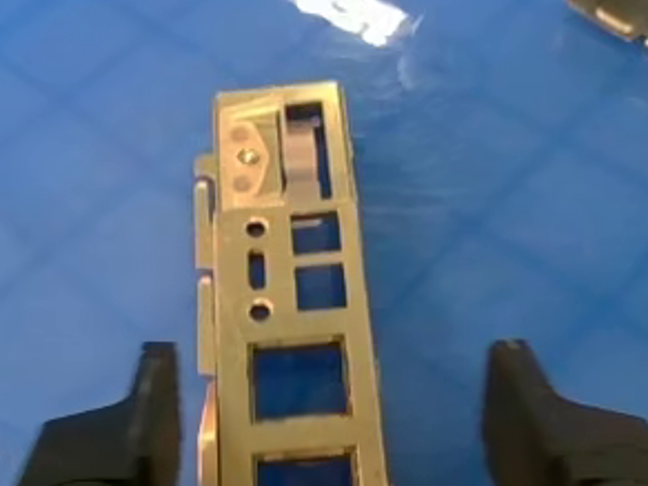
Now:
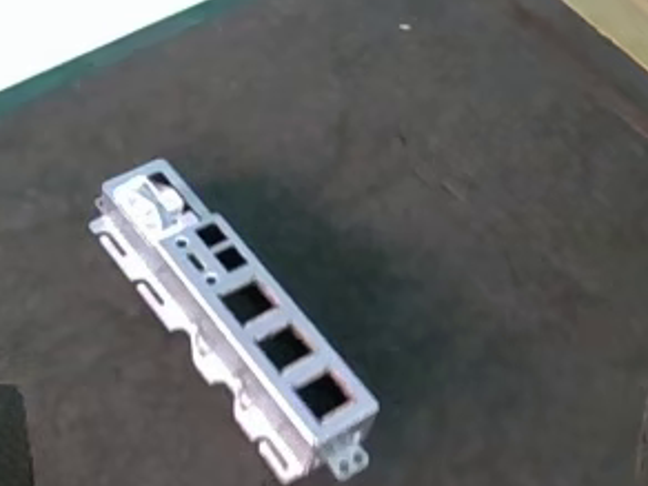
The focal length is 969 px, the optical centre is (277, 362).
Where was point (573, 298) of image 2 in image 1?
out of view
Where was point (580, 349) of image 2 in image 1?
out of view
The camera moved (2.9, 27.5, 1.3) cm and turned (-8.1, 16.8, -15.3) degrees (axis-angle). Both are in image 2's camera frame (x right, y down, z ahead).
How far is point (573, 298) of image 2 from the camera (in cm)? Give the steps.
Same point in image 1: out of view, so can't triangulate
Depth ≈ 31.8 cm
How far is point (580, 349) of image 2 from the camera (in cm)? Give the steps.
Same point in image 1: out of view, so can't triangulate
Depth ≈ 30.7 cm
